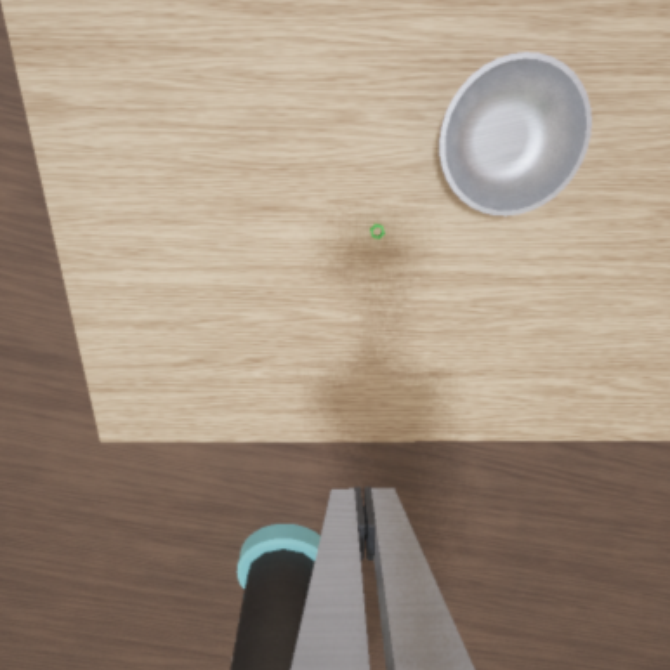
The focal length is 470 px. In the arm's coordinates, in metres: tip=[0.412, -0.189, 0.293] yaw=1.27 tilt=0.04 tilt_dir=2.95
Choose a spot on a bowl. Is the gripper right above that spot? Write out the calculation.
Bowl: at (516, 134)
Going straight down, the gripper lands at: (339, 276)
Error right in the picture ≈ 0.116 m
Error up in the picture ≈ 0.097 m
Picture right, in the arm's axes = (cos(yaw), sin(yaw)) = (cos(1.27), sin(1.27)) = (0.296, 0.955)
Picture up, in the arm's axes = (-sin(yaw), cos(yaw)) = (-0.955, 0.296)
Move = error right * picture right + error up * picture up = 0.116 * (0.296, 0.955) + 0.097 * (-0.955, 0.296) = (-0.058, 0.139) m
Target = tip + move = (0.412, -0.189) + (-0.058, 0.139) = (0.354, -0.050) m
Distance to move = sqrt((-0.058)^2 + 0.139^2) = 0.151 m
Lined up (within 0.02 m)? 0.151 >= 0.02, so no
